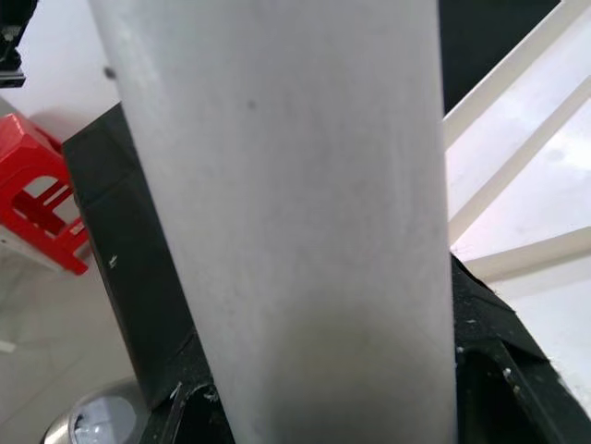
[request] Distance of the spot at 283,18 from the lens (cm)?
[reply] Approximately 4.5 cm.
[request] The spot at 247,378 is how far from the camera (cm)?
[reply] Approximately 5.6 cm.
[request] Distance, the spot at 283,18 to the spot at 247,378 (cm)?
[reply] Approximately 5.0 cm.
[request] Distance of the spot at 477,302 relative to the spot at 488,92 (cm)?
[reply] Approximately 29.2 cm.
